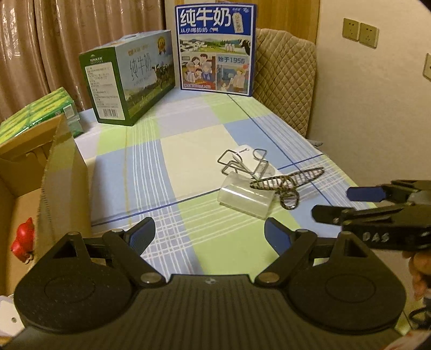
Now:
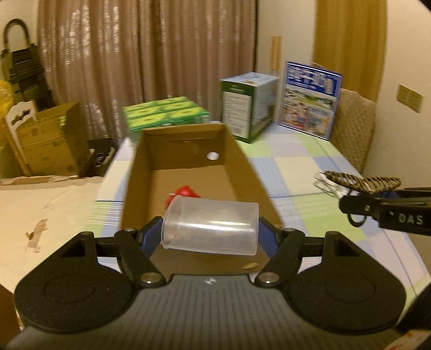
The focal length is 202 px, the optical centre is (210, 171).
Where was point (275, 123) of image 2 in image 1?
[177, 88]
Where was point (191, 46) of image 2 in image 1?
[91, 26]
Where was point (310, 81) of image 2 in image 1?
[211, 22]
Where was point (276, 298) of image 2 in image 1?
on the gripper
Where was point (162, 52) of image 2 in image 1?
[61, 42]
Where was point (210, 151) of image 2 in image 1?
hidden
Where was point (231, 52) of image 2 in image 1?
[136, 21]
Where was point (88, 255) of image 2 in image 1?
on the gripper
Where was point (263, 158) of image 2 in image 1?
[144, 144]
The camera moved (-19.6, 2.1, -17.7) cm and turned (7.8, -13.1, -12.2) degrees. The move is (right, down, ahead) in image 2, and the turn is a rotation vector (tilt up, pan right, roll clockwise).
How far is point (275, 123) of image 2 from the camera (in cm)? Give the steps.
Match in image 1: (177, 88)
Lens distortion: too large to triangulate
Depth by eye ≈ 83.0 cm
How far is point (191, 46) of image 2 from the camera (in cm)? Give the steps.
Match in image 1: (91, 26)
Lens distortion: too large to triangulate
Depth by eye ≈ 130.0 cm
